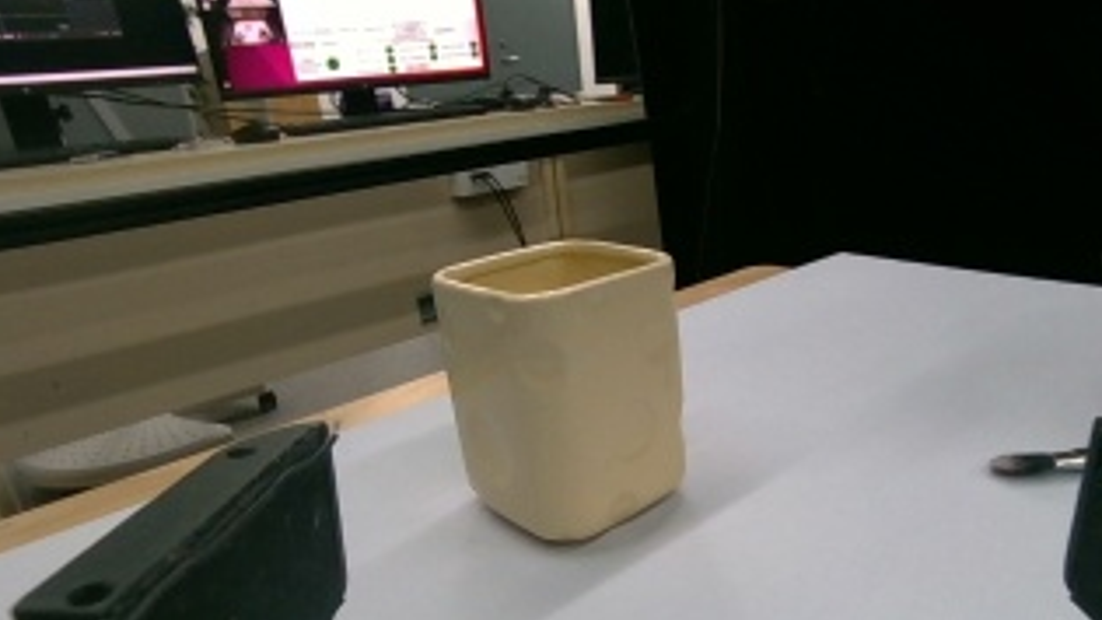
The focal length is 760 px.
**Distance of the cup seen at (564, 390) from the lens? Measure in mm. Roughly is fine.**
About 284 mm.

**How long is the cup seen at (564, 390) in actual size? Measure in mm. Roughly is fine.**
About 137 mm.

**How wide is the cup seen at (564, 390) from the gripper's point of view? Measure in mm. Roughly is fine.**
About 98 mm.

